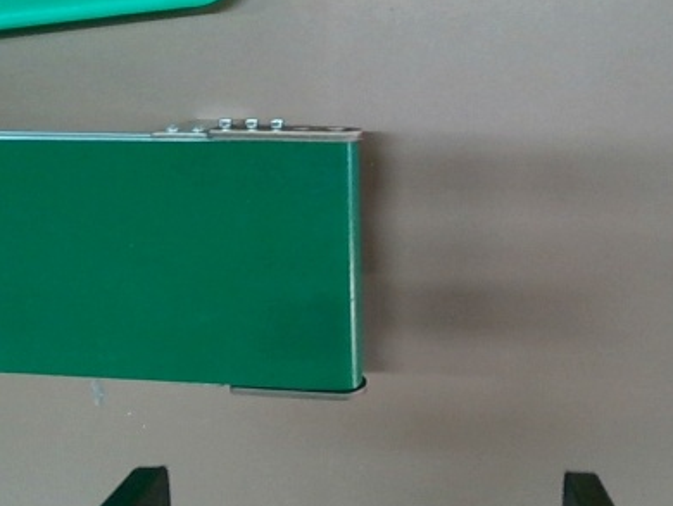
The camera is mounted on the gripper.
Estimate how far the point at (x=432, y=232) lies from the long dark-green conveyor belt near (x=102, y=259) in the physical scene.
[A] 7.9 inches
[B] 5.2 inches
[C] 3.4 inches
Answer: [A] 7.9 inches
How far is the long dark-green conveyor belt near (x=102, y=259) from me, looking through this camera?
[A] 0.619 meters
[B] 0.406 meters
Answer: [B] 0.406 meters
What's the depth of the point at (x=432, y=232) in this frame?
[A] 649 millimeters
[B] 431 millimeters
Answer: [B] 431 millimeters
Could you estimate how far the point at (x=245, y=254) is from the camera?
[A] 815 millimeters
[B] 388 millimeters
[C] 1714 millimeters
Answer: [B] 388 millimeters
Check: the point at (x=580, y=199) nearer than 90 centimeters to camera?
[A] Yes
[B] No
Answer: [A] Yes
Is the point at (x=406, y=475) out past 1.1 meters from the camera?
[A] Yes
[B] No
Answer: [B] No
